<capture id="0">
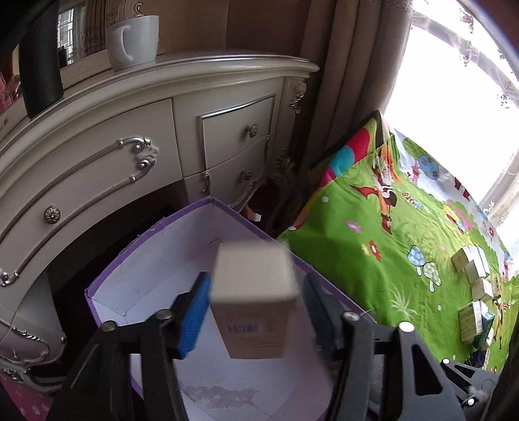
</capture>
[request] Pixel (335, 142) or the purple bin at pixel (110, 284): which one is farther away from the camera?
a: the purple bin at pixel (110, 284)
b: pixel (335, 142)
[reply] b: pixel (335, 142)
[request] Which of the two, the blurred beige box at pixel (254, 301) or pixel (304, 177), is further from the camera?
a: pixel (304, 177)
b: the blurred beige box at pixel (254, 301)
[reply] a: pixel (304, 177)
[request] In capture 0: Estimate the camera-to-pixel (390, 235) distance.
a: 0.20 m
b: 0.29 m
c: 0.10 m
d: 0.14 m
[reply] b: 0.29 m
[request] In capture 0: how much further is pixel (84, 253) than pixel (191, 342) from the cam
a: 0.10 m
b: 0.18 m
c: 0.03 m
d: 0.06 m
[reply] b: 0.18 m
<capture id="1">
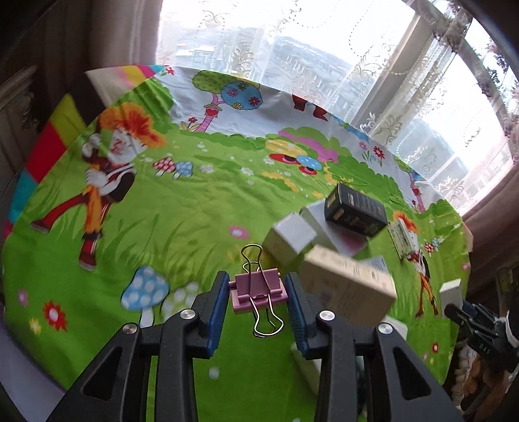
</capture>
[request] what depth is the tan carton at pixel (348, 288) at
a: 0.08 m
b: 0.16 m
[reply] b: 0.16 m
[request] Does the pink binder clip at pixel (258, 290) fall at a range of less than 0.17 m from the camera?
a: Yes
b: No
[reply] a: Yes
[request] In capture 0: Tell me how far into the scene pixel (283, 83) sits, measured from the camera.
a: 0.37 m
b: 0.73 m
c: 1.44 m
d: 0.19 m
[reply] a: 0.37 m
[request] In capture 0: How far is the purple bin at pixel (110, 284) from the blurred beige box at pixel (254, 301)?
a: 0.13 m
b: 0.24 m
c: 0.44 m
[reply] b: 0.24 m
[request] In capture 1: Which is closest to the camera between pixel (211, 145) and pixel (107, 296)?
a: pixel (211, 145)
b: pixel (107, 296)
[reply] b: pixel (107, 296)
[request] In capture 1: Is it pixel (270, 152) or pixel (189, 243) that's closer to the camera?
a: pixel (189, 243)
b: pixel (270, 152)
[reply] a: pixel (189, 243)
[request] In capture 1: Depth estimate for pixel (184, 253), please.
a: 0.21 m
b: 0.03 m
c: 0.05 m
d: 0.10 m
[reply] a: 0.21 m
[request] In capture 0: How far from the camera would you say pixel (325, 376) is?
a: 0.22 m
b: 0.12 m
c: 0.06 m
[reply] a: 0.22 m
